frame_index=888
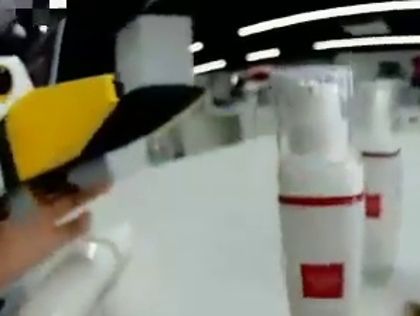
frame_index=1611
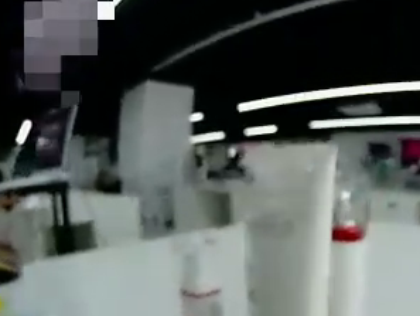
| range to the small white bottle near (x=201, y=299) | 21.6 cm |
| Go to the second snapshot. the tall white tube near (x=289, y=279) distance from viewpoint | 15.1 cm |
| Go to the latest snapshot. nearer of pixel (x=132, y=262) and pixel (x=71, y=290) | Pixel (x=71, y=290) |
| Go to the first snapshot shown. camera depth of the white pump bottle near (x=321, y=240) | 8.5 cm |
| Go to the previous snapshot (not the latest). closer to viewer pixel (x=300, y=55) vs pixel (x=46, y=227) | Pixel (x=46, y=227) |
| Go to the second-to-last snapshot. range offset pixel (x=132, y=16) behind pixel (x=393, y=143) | 383.7 cm |
